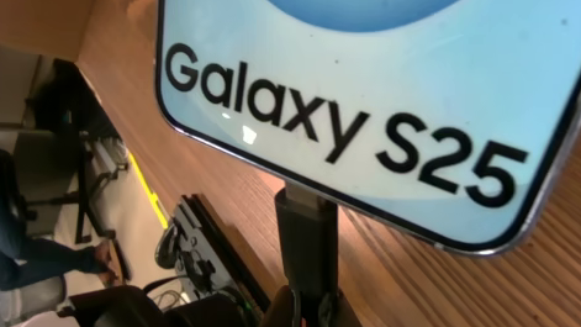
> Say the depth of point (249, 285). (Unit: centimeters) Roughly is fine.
Close to 39 centimeters.
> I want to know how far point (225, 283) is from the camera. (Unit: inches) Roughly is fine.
Around 15 inches.
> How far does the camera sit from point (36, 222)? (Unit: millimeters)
Roughly 2498 millimeters from the viewpoint.
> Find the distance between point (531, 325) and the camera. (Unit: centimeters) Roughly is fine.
Estimated at 23 centimeters.
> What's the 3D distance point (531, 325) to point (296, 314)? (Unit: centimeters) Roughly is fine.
~22 centimeters
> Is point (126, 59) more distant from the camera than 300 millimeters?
yes
